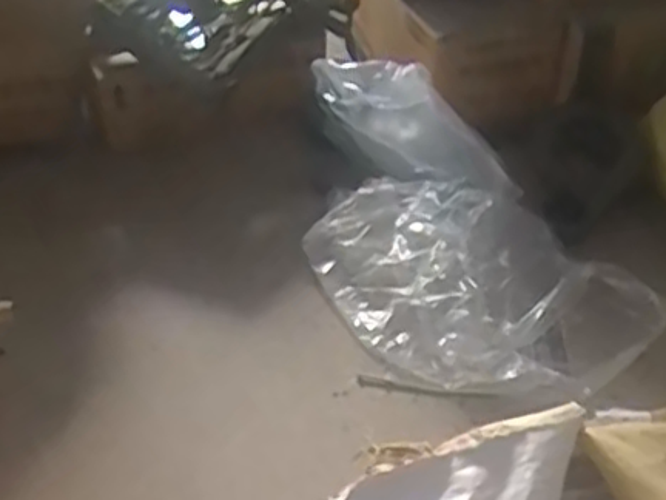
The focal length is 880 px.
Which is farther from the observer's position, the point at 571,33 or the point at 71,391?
the point at 571,33

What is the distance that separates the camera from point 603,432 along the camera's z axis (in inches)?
33.72

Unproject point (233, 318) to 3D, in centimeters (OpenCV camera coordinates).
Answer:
(-11.9, 8.2, 105.2)

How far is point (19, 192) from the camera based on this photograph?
1.105m

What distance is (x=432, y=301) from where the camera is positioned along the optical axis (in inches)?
40.36

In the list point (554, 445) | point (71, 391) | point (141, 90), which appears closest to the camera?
point (554, 445)

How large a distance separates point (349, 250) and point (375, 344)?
0.135 metres

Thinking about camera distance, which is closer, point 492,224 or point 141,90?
point 492,224

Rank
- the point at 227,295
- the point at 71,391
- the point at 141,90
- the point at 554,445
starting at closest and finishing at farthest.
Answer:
1. the point at 554,445
2. the point at 71,391
3. the point at 227,295
4. the point at 141,90

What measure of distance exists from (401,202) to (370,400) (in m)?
0.292

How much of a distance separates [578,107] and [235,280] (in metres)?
0.532

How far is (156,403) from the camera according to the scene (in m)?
0.953

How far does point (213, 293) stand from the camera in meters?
1.072

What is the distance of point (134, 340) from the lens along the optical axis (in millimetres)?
1008

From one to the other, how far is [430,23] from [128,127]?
1.433 feet

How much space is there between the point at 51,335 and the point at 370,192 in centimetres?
43.1

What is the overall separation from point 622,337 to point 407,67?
1.338ft

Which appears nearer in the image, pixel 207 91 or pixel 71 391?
pixel 71 391

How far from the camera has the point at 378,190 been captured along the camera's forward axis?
114.1 cm

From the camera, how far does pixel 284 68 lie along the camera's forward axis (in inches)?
47.59

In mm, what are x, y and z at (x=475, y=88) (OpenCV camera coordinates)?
(192, -217, 1192)

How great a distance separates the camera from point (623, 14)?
1.204 m

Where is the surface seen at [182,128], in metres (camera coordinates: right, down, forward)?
(-0.202, -0.162, 1.180)
